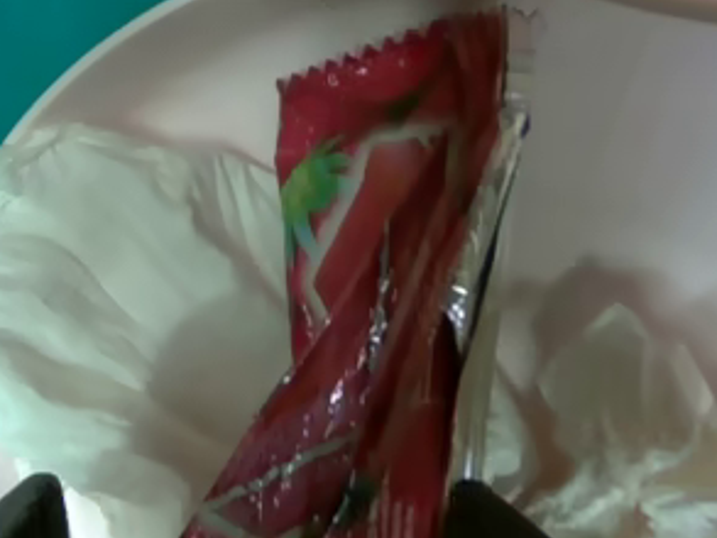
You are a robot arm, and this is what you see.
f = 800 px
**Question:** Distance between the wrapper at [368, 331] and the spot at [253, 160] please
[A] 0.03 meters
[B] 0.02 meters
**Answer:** [A]

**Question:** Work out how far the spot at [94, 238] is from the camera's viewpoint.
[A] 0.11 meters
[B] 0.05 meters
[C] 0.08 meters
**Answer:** [A]

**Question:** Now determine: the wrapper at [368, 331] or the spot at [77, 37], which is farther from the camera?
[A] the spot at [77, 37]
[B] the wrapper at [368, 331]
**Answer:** [A]

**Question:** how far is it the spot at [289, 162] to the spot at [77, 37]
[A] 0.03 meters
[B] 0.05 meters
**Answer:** [B]

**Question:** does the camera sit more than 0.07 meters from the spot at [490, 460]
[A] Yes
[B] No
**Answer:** [A]

